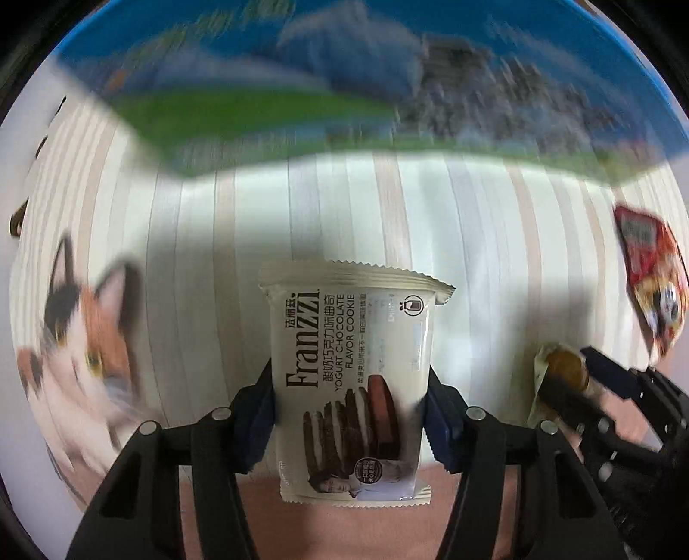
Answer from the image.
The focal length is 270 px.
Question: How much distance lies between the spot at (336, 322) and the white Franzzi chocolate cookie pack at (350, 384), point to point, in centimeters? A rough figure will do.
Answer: 2

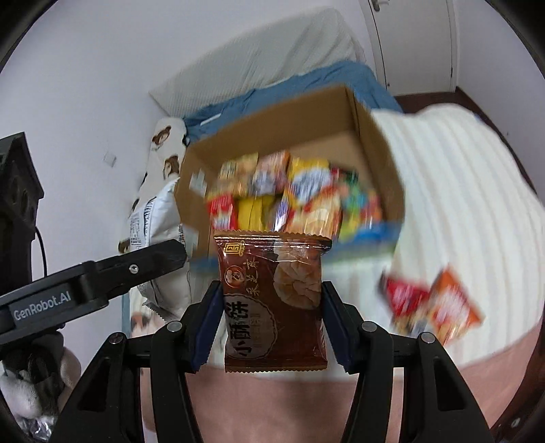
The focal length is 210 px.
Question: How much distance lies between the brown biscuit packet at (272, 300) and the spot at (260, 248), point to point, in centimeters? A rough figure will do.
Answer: 3

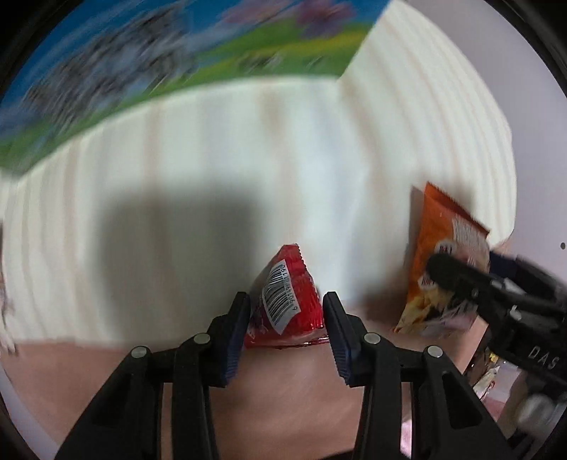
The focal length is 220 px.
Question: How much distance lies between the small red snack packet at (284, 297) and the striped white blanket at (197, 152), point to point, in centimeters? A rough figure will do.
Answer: 10

